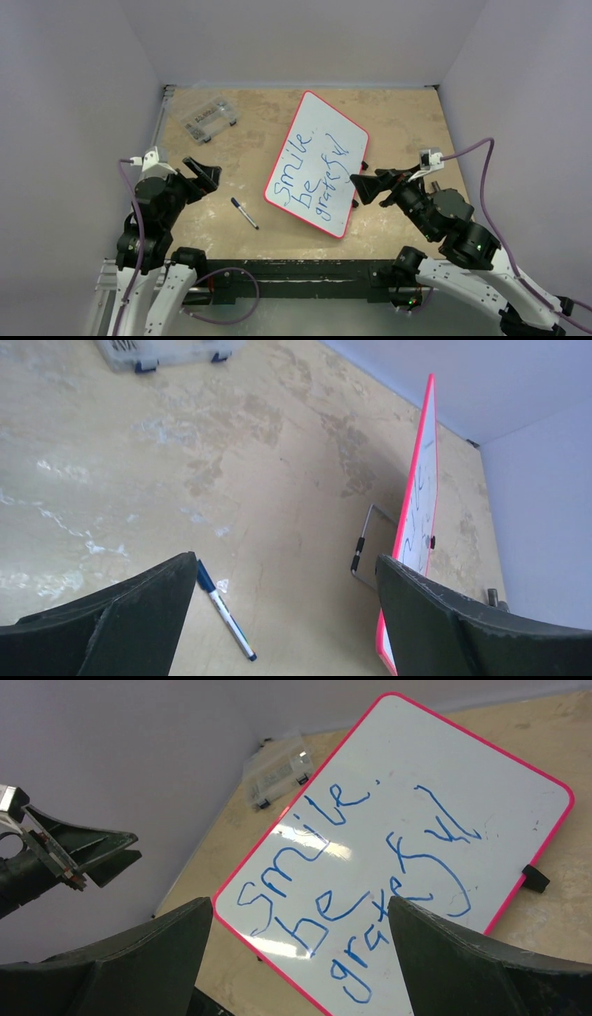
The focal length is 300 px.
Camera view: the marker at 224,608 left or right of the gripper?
Left
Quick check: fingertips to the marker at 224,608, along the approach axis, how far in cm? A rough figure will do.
Around 7 cm
